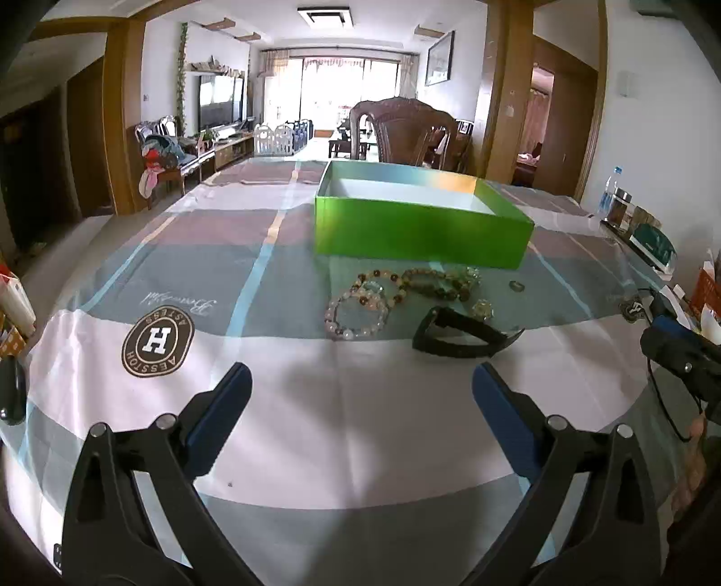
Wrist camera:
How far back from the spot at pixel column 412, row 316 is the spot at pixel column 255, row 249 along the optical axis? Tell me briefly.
2.7 inches, approximately.

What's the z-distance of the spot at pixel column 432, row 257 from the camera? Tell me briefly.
It's roughly 12.9 inches from the lens.

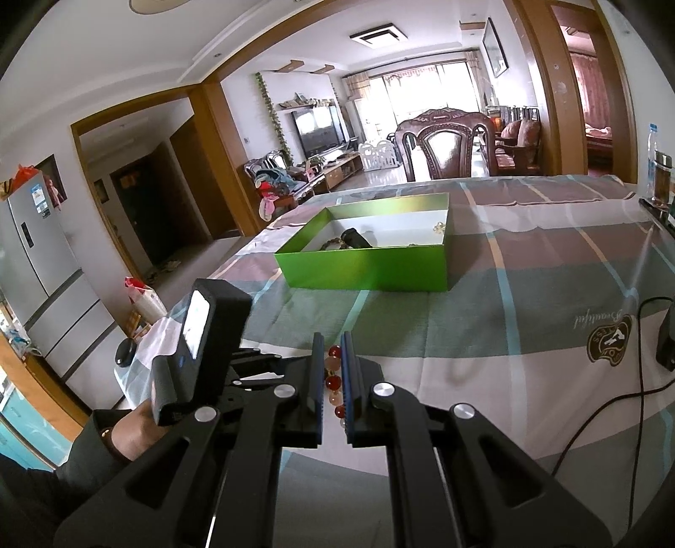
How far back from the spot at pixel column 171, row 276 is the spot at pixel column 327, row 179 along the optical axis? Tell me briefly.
27.5 inches, approximately.

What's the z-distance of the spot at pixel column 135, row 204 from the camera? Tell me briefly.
It's roughly 140.8 inches from the lens.

